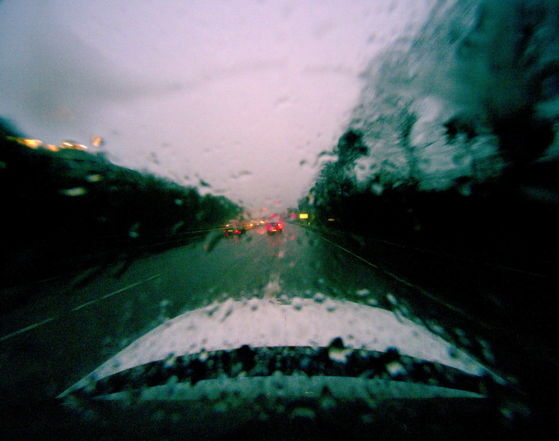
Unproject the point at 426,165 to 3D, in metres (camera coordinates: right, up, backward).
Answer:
(9.56, 3.57, -14.02)

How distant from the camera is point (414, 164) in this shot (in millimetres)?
17148

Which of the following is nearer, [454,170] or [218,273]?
[218,273]

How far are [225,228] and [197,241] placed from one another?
9.22 feet

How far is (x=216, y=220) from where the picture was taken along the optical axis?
20111 mm

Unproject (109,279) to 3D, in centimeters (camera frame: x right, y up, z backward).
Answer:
(-517, -177, -623)

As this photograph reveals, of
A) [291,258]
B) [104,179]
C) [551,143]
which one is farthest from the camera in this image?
[104,179]

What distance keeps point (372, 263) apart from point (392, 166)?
1517cm

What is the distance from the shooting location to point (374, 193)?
3169cm

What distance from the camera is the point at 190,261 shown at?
28.5 ft

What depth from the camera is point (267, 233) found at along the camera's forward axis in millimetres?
22435

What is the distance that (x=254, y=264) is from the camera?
23.8 feet

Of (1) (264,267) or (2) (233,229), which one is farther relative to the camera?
(2) (233,229)

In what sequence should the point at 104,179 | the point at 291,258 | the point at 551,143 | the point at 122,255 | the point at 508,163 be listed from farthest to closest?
the point at 104,179, the point at 551,143, the point at 508,163, the point at 122,255, the point at 291,258

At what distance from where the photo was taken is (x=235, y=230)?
2036cm

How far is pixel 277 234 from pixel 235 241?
4595 mm

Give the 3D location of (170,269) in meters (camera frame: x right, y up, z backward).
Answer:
(-3.85, -1.69, -7.11)

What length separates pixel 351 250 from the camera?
429 inches

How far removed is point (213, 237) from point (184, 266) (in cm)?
1281

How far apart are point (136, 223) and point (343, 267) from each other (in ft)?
135

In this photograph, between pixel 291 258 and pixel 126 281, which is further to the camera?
pixel 291 258

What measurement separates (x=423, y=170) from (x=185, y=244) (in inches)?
728

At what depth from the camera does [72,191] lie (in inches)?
1097
